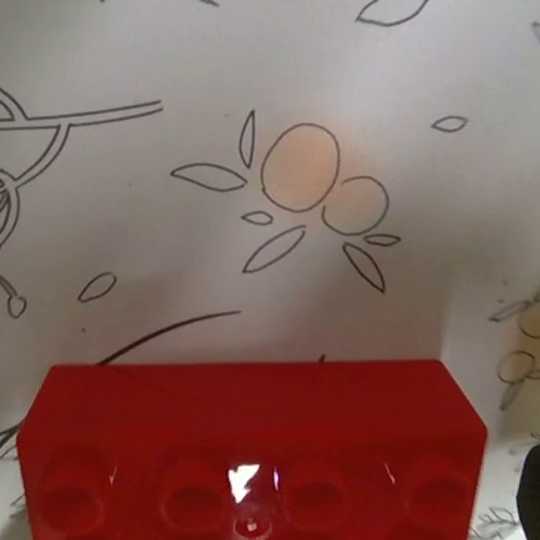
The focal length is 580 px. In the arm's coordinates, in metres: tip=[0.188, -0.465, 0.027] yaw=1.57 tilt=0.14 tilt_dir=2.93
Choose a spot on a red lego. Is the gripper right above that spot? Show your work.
Red lego: at (304, 486)
Going straight down, the gripper lands at: (239, 476)
Gap right in the image ~ 0.008 m
Gap up in the image ~ 0.011 m
Image right, in the arm's axes = (cos(yaw), sin(yaw)) = (cos(1.57), sin(1.57)) = (0.001, 1.000)
Image up, in the arm's axes = (-sin(yaw), cos(yaw)) = (-1.000, 0.001)
Move = gap right * image right + gap up * image up = 0.008 * (0.001, 1.000) + 0.011 * (-1.000, 0.001) = (-0.011, 0.008) m
Goal = tip + move = (0.188, -0.465) + (-0.011, 0.008) = (0.177, -0.457) m
Distance to move = sqrt((-0.011)**2 + 0.008**2) = 0.014 m
Lined up (within 0.02 m)? 0.014 < 0.02, so yes
